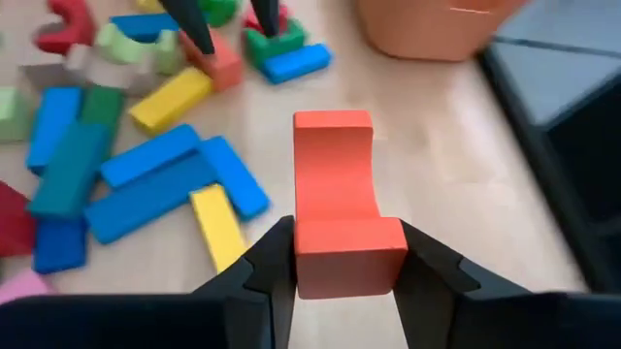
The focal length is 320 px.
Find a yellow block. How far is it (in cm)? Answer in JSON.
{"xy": [158, 111], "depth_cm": 26.5}
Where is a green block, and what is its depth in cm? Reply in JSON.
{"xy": [264, 47], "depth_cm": 30.8}
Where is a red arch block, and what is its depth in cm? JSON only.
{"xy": [350, 241], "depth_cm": 8.2}
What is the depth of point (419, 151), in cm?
32.2
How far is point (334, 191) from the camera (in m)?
0.109
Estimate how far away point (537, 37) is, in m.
1.980
